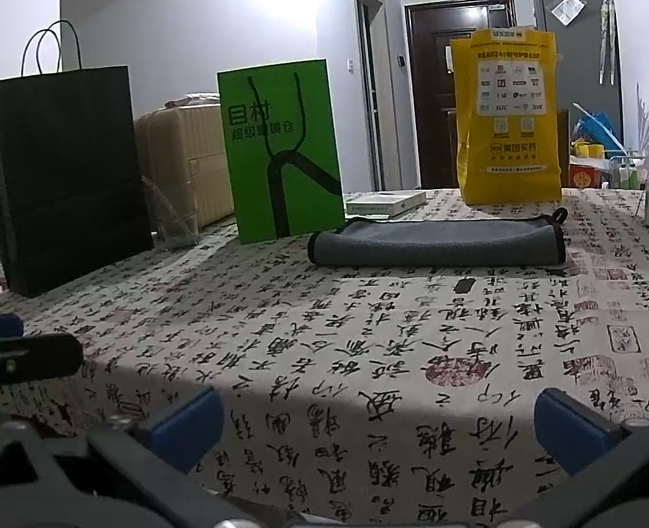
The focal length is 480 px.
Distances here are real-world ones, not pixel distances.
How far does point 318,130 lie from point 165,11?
11.336 ft

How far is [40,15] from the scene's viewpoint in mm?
2375

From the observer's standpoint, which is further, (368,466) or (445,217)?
(445,217)

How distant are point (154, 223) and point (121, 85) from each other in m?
0.24

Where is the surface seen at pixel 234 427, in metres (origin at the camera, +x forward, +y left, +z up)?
(0.331, 0.067, -0.117)

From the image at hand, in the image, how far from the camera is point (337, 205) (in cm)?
75.1

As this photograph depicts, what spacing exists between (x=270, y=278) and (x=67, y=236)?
14.26 inches

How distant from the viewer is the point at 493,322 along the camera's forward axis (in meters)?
0.36

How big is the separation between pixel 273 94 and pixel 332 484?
56.6 cm

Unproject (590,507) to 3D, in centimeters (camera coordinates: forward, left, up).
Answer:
(5.6, -3.8, -3.6)

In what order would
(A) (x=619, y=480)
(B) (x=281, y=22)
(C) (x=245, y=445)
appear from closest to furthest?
(A) (x=619, y=480) → (C) (x=245, y=445) → (B) (x=281, y=22)

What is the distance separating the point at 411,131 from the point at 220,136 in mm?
4165

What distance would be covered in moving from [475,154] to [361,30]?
3443 millimetres

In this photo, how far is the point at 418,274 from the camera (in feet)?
1.64

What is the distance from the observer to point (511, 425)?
0.803 feet

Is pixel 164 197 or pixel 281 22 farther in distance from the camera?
pixel 281 22

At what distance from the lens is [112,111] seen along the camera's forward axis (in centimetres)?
70.8

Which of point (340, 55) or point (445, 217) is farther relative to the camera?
point (340, 55)

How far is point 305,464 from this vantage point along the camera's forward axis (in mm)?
314

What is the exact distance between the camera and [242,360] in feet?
1.20

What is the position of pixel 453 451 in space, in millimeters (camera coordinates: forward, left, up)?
(261, -74, -111)

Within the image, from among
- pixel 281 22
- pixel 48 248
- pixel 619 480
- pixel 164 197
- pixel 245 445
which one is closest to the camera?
pixel 619 480

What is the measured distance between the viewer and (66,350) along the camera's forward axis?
18.8 centimetres
